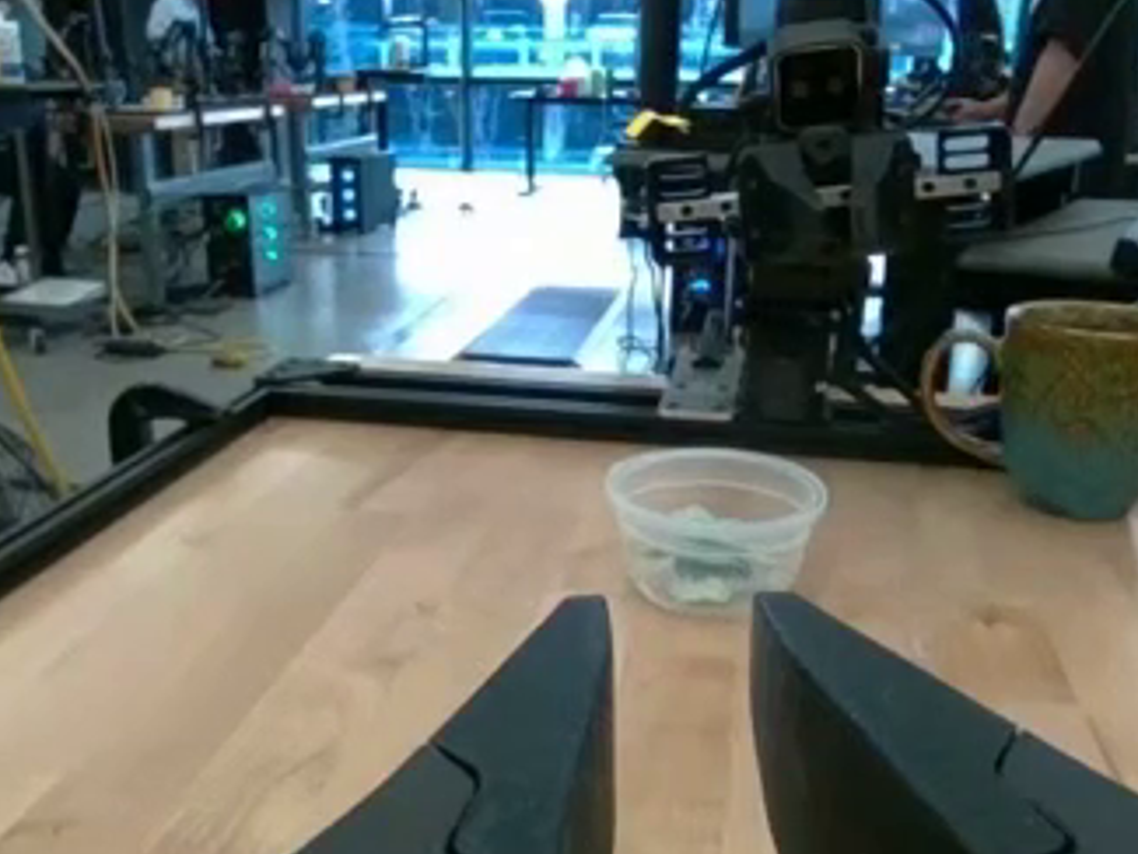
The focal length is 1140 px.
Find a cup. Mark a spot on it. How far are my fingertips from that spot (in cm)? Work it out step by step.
Where the fingertips would meet: at (671, 628), depth ≈ 11.0 cm
Cup: at (1090, 355), depth ≈ 62.3 cm
Ahead = object depth − fingertip depth = 62.3 − 11.0 = 51.3 cm
Right of the fingertips ≈ 27.9 cm
Down from the fingertips ≈ -6.1 cm
Straight-line distance = √(ahead² + right² + down²) = √(51.3² + 27.9² + (-6.1)²) = 58.7 cm
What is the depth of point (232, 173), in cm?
510.8
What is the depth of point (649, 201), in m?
0.608
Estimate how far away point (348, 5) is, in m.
5.653
